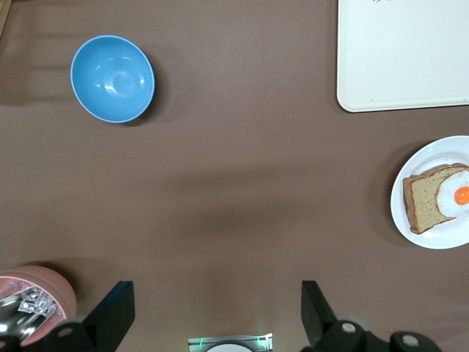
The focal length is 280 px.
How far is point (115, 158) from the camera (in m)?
0.539
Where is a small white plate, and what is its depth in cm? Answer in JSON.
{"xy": [450, 234], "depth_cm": 56.4}
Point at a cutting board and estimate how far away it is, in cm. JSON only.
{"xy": [403, 49], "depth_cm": 49.1}
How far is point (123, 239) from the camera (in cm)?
58.1
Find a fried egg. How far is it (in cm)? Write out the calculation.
Location: (453, 191)
Edge pixels: (452, 174), (452, 217)
Span in pixels = 217 − 174 = 43 px
True span ≈ 8.5 cm
Depth = focal length × true span / span in pixels = 280 × 8.5 / 43 = 55.3 cm
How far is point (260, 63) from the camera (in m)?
0.498
